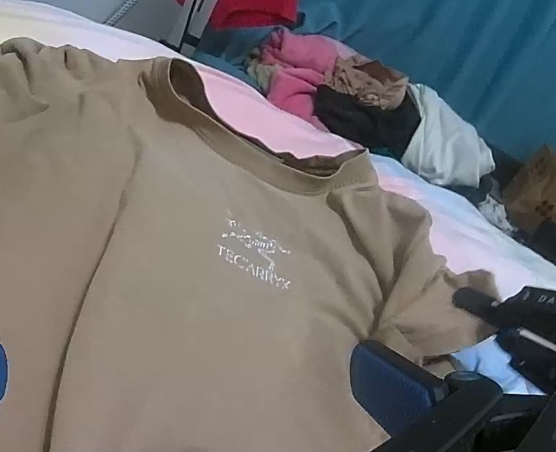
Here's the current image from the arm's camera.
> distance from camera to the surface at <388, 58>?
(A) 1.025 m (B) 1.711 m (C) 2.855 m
(B) 1.711 m
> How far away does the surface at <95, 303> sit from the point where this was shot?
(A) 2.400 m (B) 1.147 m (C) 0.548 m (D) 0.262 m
(D) 0.262 m
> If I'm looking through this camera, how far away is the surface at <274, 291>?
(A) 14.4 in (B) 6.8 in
(A) 14.4 in
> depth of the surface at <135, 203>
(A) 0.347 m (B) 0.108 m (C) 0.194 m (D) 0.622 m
(A) 0.347 m
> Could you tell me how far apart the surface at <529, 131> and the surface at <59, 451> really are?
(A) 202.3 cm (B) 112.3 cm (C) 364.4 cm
(A) 202.3 cm
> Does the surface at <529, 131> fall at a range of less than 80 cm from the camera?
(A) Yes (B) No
(B) No
